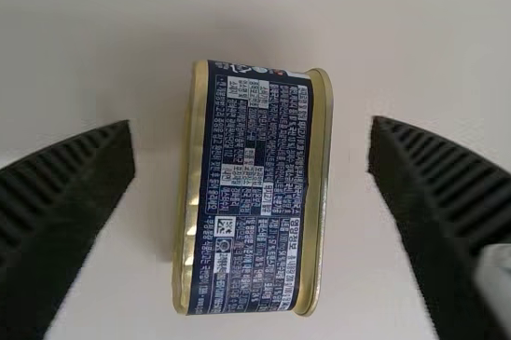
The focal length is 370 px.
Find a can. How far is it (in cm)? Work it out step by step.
Position in the image: (252, 189)
Edges: (242, 312), (261, 68)
Size in pixels = √((261 - 242)² + (312 - 68)²) = 245 px
Real size ≈ 8.8 cm
Depth = focal length × real size / size in pixels = 370 × 8.8 / 245 = 13.3 cm
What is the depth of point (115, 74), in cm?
16.1
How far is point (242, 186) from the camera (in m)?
0.127
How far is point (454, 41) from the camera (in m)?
0.232
